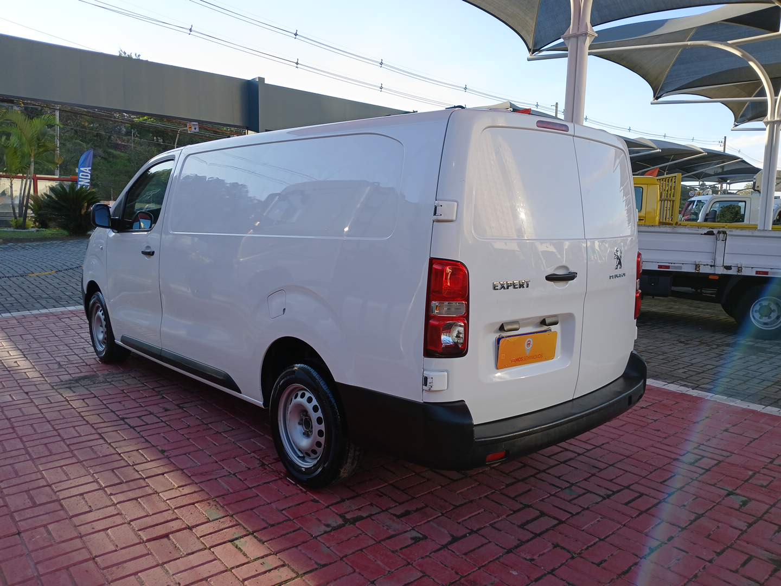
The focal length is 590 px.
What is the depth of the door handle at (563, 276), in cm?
269.5
